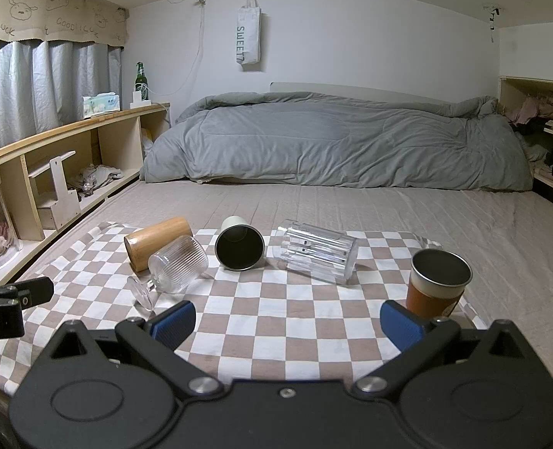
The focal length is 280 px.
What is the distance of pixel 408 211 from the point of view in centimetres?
89.7

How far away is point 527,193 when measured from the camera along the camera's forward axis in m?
1.013

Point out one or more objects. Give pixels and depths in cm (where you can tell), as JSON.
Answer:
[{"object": "checkered cloth", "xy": [284, 322], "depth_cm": 37.6}, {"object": "orange-sleeved metal cup", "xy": [436, 286], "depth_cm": 28.5}, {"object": "bamboo cup", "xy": [155, 242], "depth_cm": 47.6}, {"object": "clear ribbed tumbler", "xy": [317, 250]}, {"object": "ribbed stemmed glass", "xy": [174, 269]}]

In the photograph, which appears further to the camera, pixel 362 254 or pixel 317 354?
pixel 362 254

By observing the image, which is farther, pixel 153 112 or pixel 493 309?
pixel 153 112

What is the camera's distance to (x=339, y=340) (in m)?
0.344

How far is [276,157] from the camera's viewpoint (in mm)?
1115

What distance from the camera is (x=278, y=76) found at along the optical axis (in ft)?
4.412

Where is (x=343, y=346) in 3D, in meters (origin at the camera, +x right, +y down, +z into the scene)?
(0.084, 0.154, 0.333)

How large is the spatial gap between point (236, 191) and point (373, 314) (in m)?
0.800

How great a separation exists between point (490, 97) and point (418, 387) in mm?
1861

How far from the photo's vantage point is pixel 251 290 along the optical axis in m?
0.440

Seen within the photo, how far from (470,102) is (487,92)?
18.9 cm

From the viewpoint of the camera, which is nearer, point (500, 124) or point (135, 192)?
point (135, 192)

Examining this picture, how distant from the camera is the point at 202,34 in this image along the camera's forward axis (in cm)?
124.4

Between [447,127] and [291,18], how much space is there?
97.3 centimetres

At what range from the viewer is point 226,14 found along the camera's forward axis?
1.187 m

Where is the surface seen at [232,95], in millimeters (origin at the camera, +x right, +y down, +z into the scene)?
(-223, -639, 1310)
